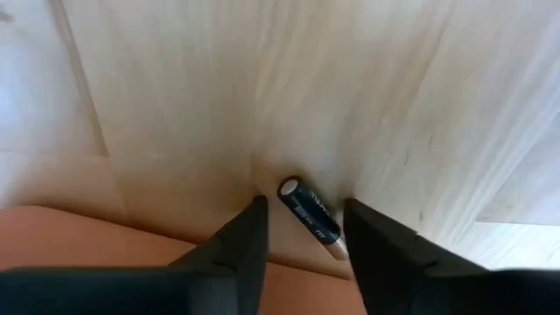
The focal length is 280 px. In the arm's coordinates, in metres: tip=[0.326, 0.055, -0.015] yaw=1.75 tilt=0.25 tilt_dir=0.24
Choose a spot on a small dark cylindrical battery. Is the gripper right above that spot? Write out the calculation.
Small dark cylindrical battery: at (298, 197)
Going straight down, the gripper lands at: (308, 206)
Gap right in the image: about -0.006 m
Gap up in the image: about 0.018 m
Image right, in the arm's axes = (cos(yaw), sin(yaw)) = (cos(1.75), sin(1.75)) = (-0.178, 0.984)
Image up, in the arm's axes = (-sin(yaw), cos(yaw)) = (-0.984, -0.178)
Move = gap right * image right + gap up * image up = -0.006 * (-0.178, 0.984) + 0.018 * (-0.984, -0.178) = (-0.017, -0.009) m
New position = tip + move = (0.326, 0.055) + (-0.017, -0.009) = (0.309, 0.046) m
Distance to move = sqrt((-0.017)^2 + (-0.009)^2) = 0.019 m
Lined up (within 0.02 m)? 0.019 < 0.02, so yes
